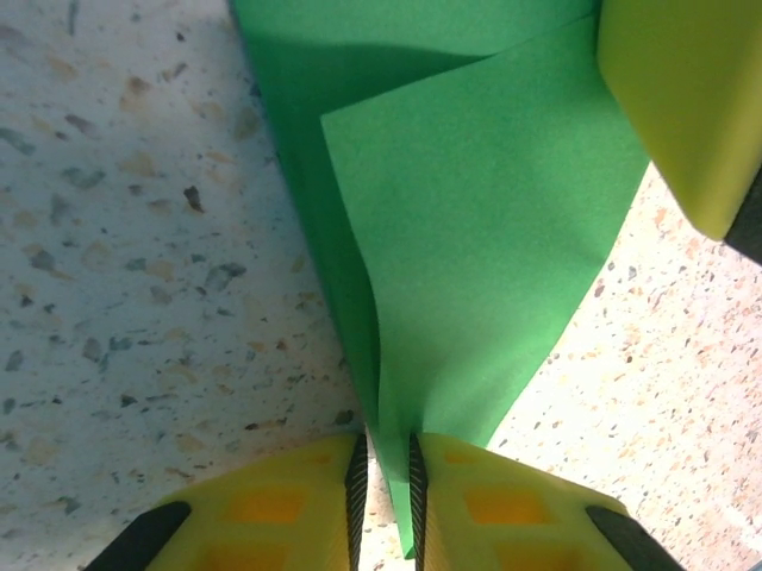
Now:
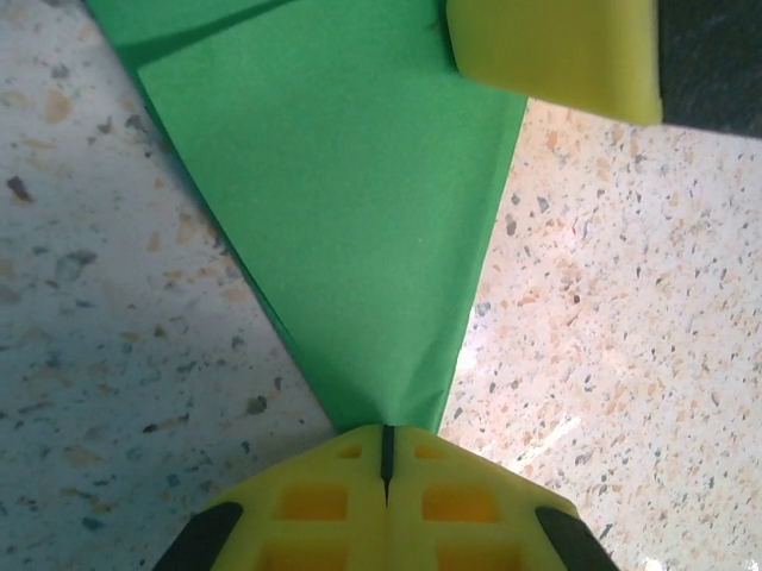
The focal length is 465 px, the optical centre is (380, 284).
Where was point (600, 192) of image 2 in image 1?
[682, 268]
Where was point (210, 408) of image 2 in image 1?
[305, 415]
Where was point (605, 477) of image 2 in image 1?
hidden
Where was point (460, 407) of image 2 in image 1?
[506, 438]
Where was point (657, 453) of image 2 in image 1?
[645, 494]
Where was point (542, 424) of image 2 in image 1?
[565, 459]
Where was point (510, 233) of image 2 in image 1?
[596, 295]
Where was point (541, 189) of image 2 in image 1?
[635, 259]
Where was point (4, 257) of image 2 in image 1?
[165, 261]
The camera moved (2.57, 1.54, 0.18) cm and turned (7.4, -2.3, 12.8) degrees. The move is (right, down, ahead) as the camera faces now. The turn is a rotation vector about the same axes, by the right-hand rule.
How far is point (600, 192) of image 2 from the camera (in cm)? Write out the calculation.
In image 1: (682, 268)
Lens distortion: small
Corrected for the turn = (682, 268) rotated by (-7.4, 2.3, -12.8) degrees = (703, 258)
Disparity in x = 703 - 600 = 103 px
Pixels from centre = 703 - 380 = 323 px
Depth = (focal length × move right - pixels from centre × move ahead) / disparity = (465 × 2.57 - 323 × 0.18) / 103 = (1195.05 - 58.14) / 103 = 1136.91 / 103 = 11.0 cm
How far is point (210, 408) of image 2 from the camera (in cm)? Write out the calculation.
In image 1: (305, 415)
Lens distortion: small
Corrected for the turn = (305, 415) rotated by (-7.4, 2.3, -12.8) degrees = (360, 494)
Disparity in x = 360 - 210 = 150 px
Pixels from centre = 360 - 380 = -20 px
Depth = (focal length × move right - pixels from centre × move ahead) / disparity = (465 × 2.57 - (-20) × 0.18) / 150 = (1195.05 - (-3.6)) / 150 = 1198.65 / 150 = 8.0 cm
